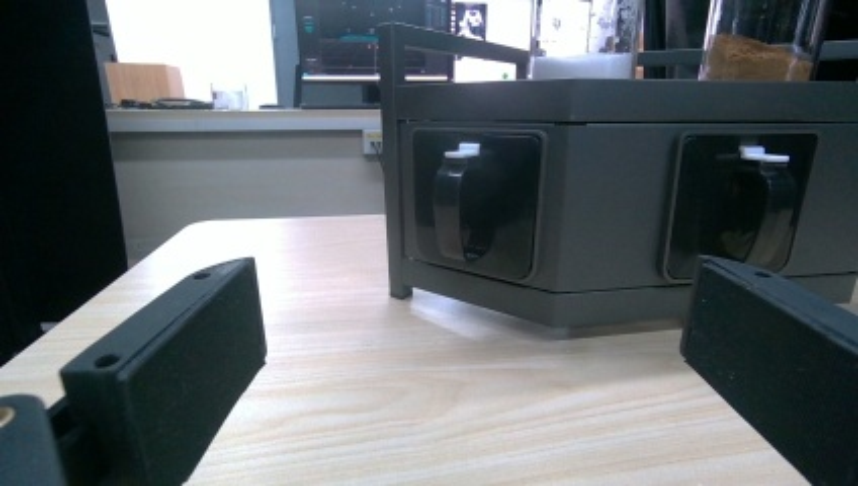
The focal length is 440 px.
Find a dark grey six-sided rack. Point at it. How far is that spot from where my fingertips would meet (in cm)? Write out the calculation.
Where the fingertips would meet: at (466, 273), depth ≈ 11.4 cm
Dark grey six-sided rack: at (618, 203), depth ≈ 22.0 cm
Ahead = object depth - fingertip depth = 22.0 - 11.4 = 10.6 cm
Right of the fingertips ≈ 8.5 cm
Down from the fingertips ≈ -2.8 cm
Distance = √(ahead² + right² + down²) = √(10.6² + 8.5² + (-2.8)²) = 13.9 cm
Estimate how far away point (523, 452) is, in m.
0.16
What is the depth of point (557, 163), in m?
0.21
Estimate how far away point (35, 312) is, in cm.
104.9
